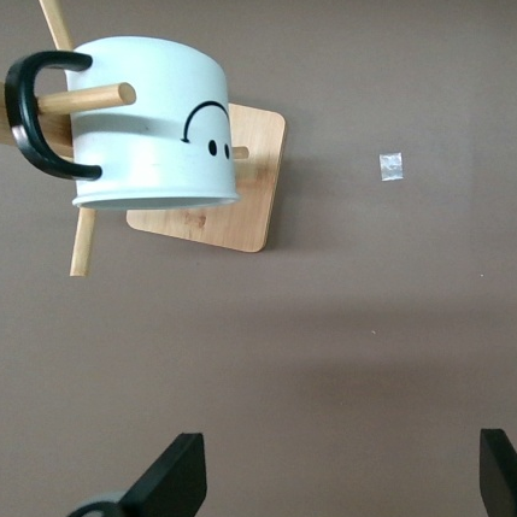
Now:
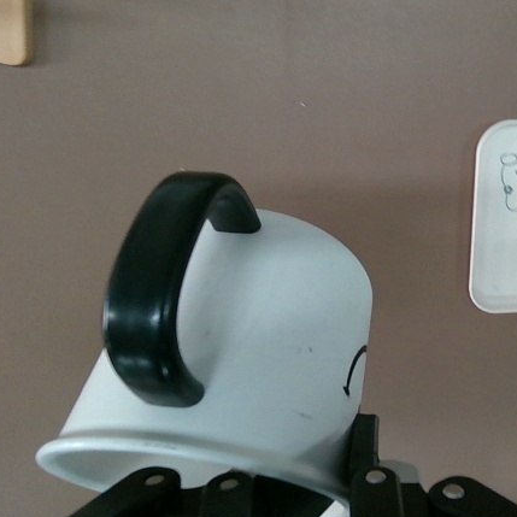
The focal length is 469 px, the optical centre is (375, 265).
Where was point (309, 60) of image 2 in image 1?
[488, 241]
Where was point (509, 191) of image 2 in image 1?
out of view
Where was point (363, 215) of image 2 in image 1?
out of view
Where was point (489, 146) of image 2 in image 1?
out of view
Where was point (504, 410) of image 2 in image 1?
out of view
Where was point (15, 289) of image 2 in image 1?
[211, 444]
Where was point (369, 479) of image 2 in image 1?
on the gripper
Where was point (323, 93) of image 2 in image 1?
[500, 266]
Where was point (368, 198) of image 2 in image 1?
out of view
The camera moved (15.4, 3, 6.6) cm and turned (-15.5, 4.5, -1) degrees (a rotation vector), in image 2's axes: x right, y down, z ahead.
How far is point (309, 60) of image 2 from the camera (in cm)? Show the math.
Same point in image 1: (488, 241)
Lens distortion: small
With the camera's turn undone = (488, 241) rotated by (15.5, -4.5, 1) degrees = (456, 112)
Disparity in x = 456 - 309 = 147 px
Pixels from centre = 456 - 375 = 81 px
Depth = (focal length * move right - pixels from centre * move ahead) / disparity = (469 * 15.4 - 81 * 6.6) / 147 = (7222.6 - 534.6) / 147 = 6688 / 147 = 45.5 cm
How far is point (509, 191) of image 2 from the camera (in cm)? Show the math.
Same point in image 1: out of view, so can't triangulate
Estimated depth ~ 50.9 cm
